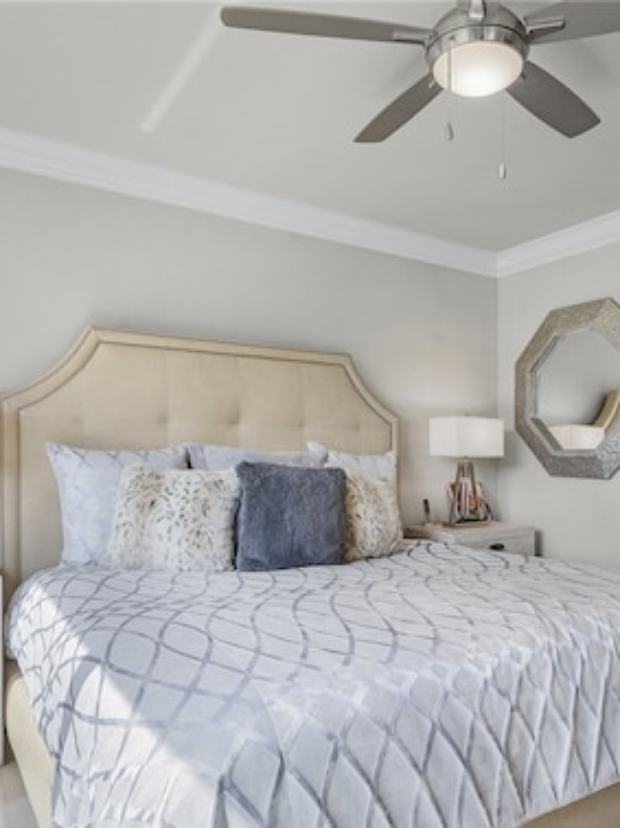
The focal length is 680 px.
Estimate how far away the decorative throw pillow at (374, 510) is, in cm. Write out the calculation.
Endpoints: (352, 471), (354, 561)
Real size ≈ 39.1 cm
Size in the image = √((354 - 352)² + (561 - 471)²) = 90 px
Depth = focal length · real size / size in the image = 680 · 39.1 / 90 = 295.4 cm
